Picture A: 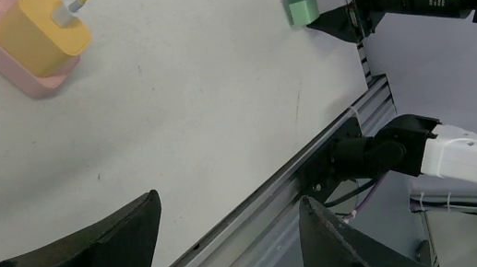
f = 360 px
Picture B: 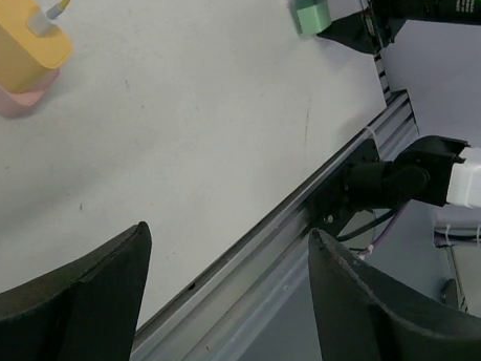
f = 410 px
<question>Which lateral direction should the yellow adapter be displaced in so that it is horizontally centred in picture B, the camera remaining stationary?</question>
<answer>right</answer>
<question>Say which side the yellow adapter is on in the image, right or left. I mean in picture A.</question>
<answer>left</answer>
